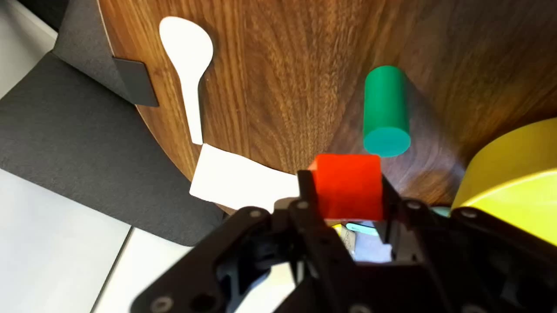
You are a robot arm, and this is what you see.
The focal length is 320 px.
Is the green cylinder at (385, 118) small enough across to fit a 10 millimetres opening?
1. Yes
2. No
2
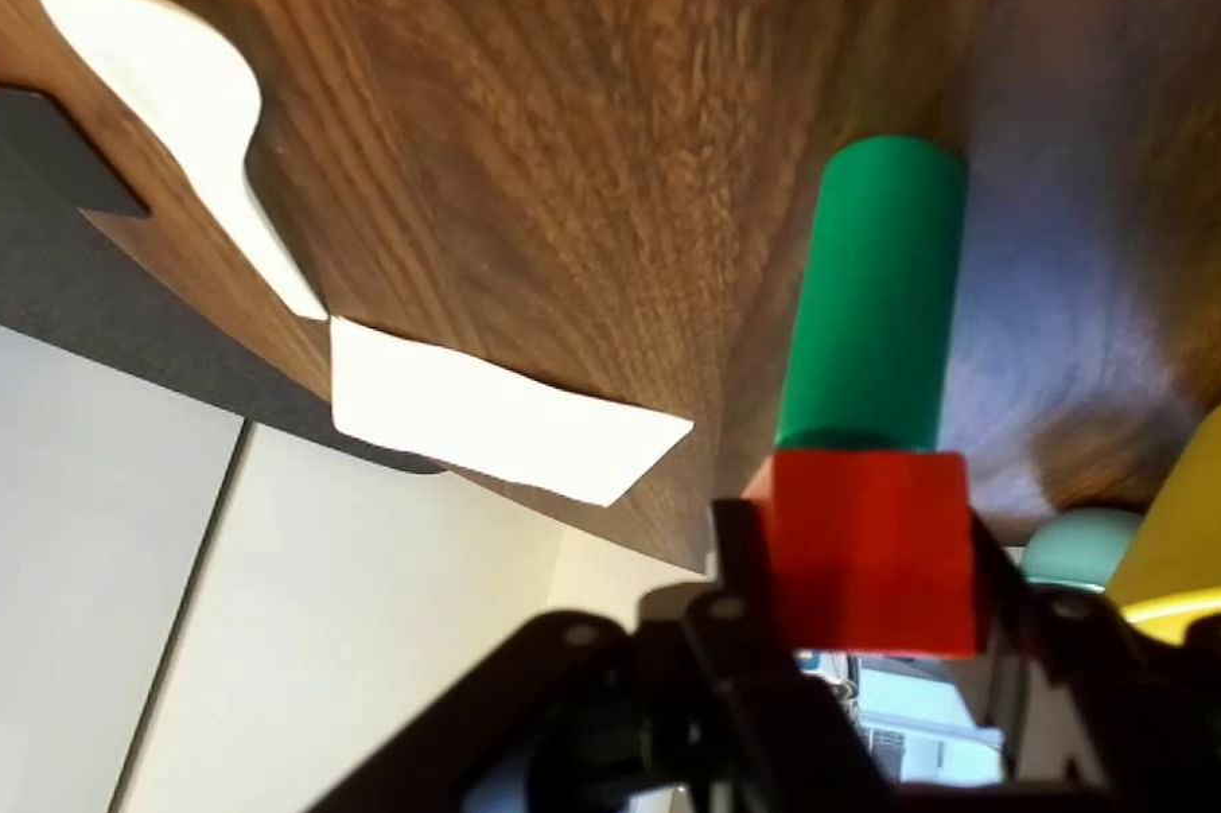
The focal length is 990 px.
Is the orange block at (864, 510) small enough across to fit a 50 millimetres opening?
1. No
2. Yes
2
